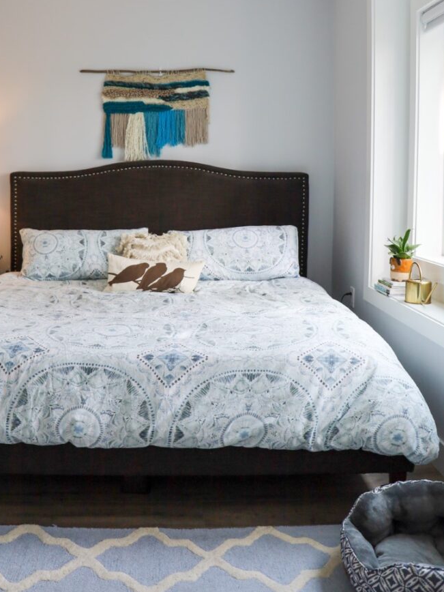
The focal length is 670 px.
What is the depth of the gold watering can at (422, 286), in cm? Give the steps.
Edge pixels: (415, 260), (414, 304)
True span ≈ 20.4 cm
Apparent span = sqrt((415 - 414)^2 + (304 - 260)^2) = 44 px
Distance from the camera = focal length * true span / apparent span = 670 * 20.4 / 44 = 310.6 cm
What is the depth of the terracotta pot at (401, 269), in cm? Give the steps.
Edge pixels: (401, 258), (401, 281)
True span ≈ 11.4 cm
Apparent span = 281 - 258 = 23 px
Distance from the camera = focal length * true span / apparent span = 670 * 11.4 / 23 = 332.1 cm
